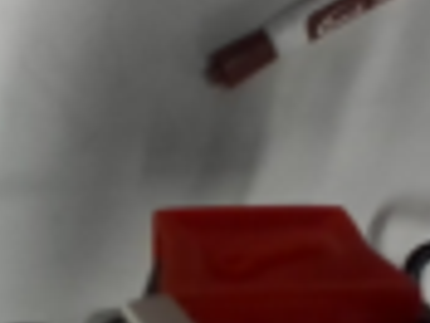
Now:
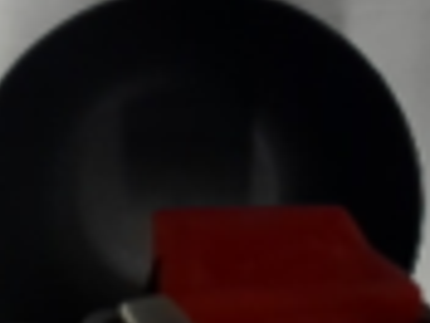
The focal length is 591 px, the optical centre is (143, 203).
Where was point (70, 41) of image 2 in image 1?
out of view
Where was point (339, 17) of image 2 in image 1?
out of view
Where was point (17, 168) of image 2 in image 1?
out of view
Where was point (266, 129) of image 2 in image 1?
out of view
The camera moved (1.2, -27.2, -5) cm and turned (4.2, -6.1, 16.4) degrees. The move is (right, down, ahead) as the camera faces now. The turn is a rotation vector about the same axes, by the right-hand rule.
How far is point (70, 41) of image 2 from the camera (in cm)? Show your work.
Match in image 1: out of view, so can't triangulate
Estimated depth ≈ 21.9 cm
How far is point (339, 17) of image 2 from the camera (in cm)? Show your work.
Match in image 1: out of view, so can't triangulate
Estimated depth ≈ 26.9 cm
